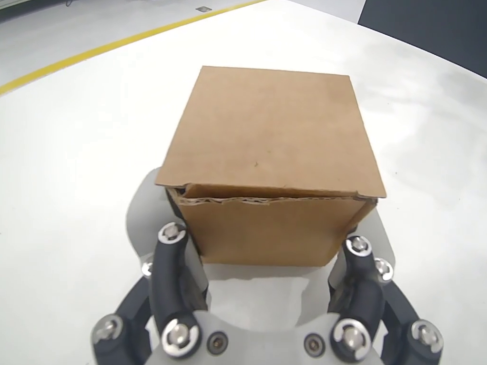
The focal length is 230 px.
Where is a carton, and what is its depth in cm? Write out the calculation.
Location: (269, 140)
Edges: (163, 162), (379, 173)
Apparent span = sqrt((379 - 163)^2 + (173 - 162)^2) = 216 px
Physical span ≈ 8.4 cm
Distance = focal length * physical span / apparent span = 230 * 8.4 / 216 = 8.9 cm
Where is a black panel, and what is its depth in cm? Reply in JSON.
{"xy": [468, 2], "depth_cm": 64.0}
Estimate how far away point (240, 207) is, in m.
0.090
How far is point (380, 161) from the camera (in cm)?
21.2
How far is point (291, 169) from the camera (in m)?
0.087
